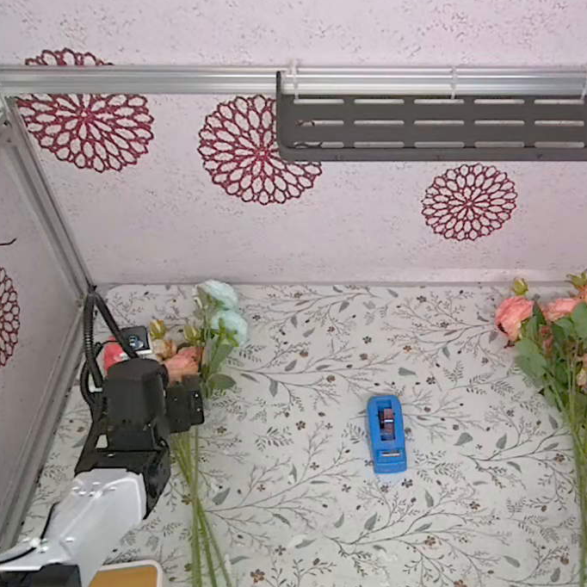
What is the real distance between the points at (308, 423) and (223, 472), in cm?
15.5
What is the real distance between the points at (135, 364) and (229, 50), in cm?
50.0
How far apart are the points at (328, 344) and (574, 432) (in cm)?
44.2
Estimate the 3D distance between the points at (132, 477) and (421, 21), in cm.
71.4
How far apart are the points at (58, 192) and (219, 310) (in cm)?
34.2
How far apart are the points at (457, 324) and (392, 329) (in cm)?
12.2
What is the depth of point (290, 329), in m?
1.178
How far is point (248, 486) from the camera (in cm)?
96.9
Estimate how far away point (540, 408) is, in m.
1.063
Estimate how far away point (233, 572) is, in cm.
88.8
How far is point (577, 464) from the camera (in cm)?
98.0
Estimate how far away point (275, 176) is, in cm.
110.3
